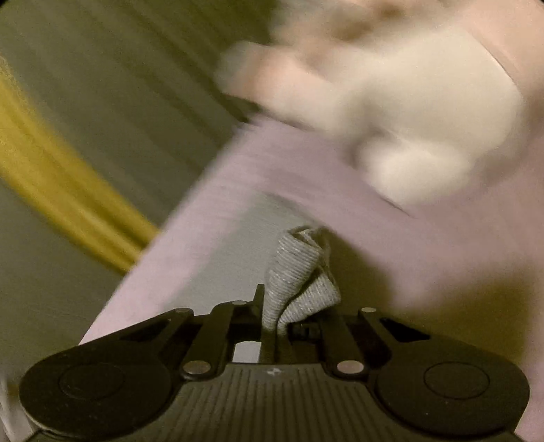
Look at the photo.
<question>Farther one, the pink blanket at (444, 255) or the spot at (91, 67)?</question>
<answer>spot at (91, 67)</answer>
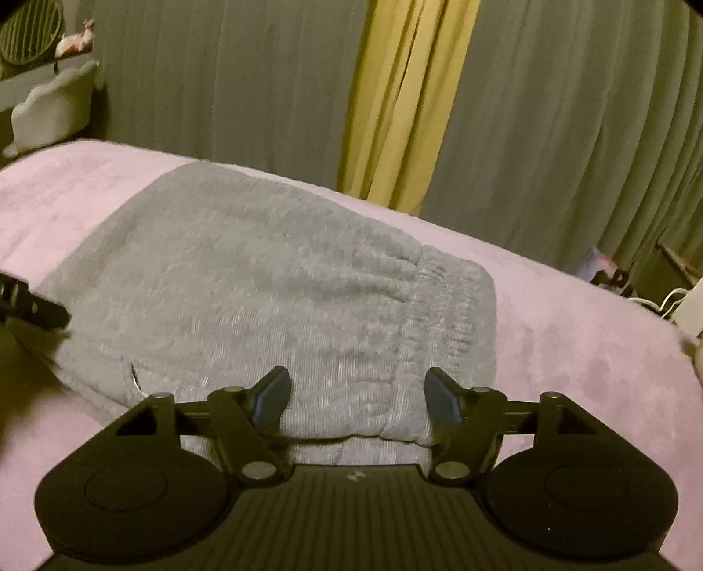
<question>Farther one, the pants at (263, 298) or the spot at (382, 112)?</question>
<answer>spot at (382, 112)</answer>
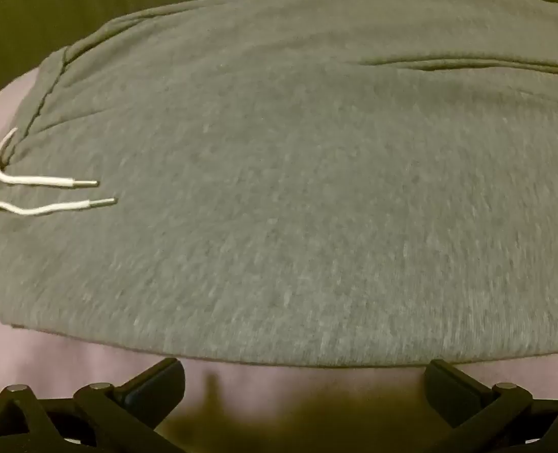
<question>Farther one, the spot at (327, 165) or the spot at (115, 51)?</question>
<answer>spot at (115, 51)</answer>
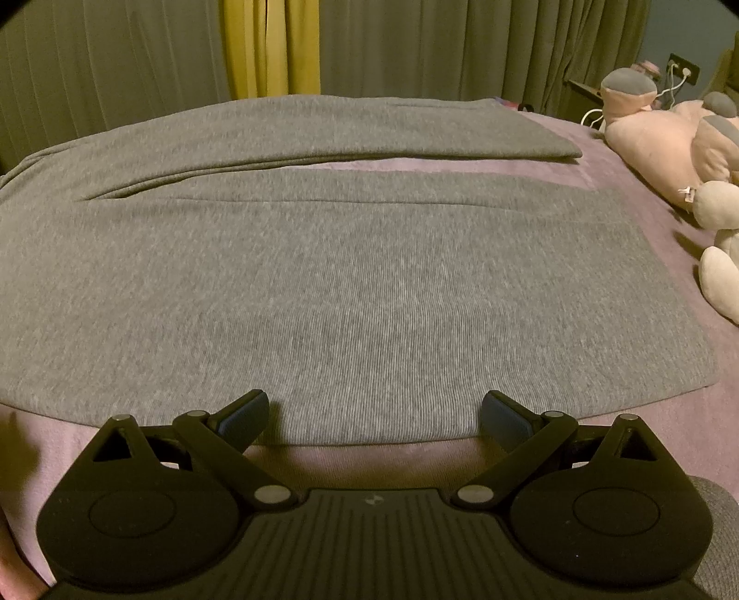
<question>Farther one, the leg hems at (669, 323) or the spot at (509, 49)?</question>
<answer>spot at (509, 49)</answer>
